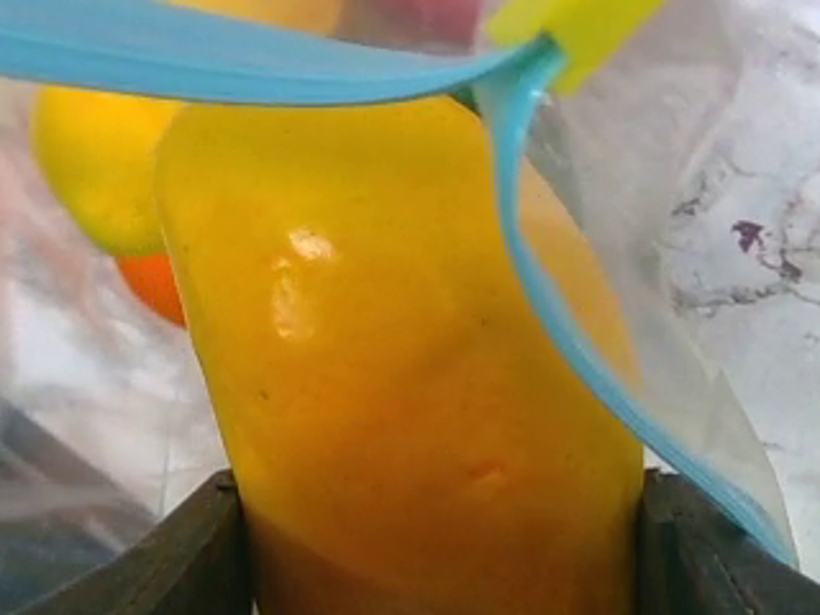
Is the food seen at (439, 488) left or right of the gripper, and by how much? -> left by 0.2 cm
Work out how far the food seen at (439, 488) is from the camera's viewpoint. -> 11.5 cm
